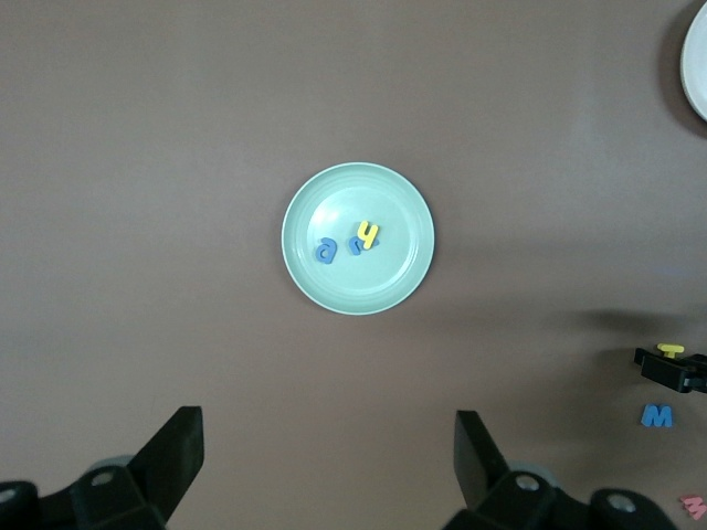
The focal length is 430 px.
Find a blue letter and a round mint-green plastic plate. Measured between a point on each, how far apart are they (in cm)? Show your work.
Blue letter: pixel (652, 419), depth ~ 60.6 cm
Round mint-green plastic plate: pixel (369, 282), depth ~ 58.3 cm
Difference in the image plane ~ 45.0 cm
Depth difference = 60.6 - 58.3 = 2.3 cm
Distance = sqrt(difference in the image plane**2 + depth difference**2) = sqrt(45.0**2 + 2.3**2) = 45.1 cm
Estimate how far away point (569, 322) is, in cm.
59.7
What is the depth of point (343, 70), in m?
0.558
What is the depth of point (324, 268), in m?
0.583
